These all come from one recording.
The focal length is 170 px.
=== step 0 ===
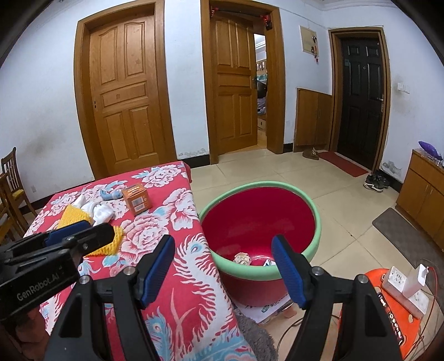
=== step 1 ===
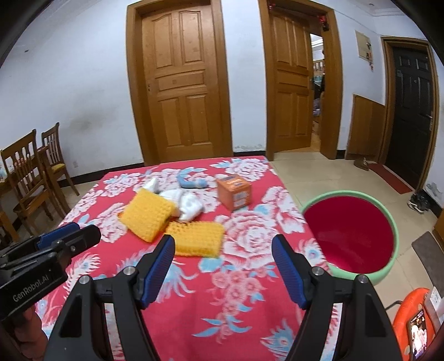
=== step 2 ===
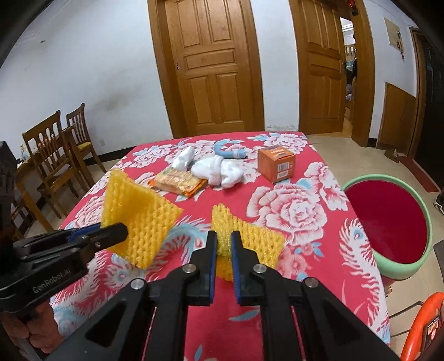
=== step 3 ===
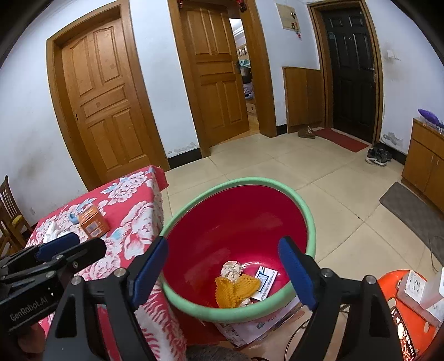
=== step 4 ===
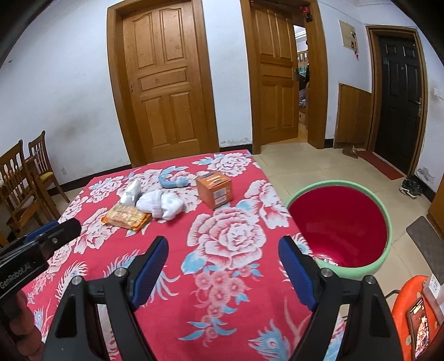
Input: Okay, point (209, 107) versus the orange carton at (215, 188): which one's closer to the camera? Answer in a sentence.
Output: The closer one is the orange carton at (215, 188).
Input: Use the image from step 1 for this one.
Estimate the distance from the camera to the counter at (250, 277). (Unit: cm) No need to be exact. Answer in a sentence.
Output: The camera is 19 cm from the counter at (250, 277).
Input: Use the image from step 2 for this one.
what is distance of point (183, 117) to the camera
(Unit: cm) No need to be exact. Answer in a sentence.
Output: I'd say 175 cm.
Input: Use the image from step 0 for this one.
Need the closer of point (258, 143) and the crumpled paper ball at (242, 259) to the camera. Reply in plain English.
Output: The crumpled paper ball at (242, 259), by the look of it.
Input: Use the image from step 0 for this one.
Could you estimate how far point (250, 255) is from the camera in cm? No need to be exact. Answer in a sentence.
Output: Point (250, 255) sits about 49 cm away.
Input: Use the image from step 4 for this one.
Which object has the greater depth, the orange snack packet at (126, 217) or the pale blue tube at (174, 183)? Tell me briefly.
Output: The pale blue tube, by depth.
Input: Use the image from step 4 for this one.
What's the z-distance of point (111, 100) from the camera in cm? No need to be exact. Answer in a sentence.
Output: It's roughly 122 cm from the lens.
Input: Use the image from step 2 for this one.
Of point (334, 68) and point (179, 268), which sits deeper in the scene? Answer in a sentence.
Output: I think point (334, 68).
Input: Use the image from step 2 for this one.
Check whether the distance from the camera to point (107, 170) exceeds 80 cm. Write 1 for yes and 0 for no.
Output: 1
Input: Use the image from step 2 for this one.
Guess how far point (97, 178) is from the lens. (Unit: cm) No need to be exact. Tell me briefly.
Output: 165 cm from the camera.
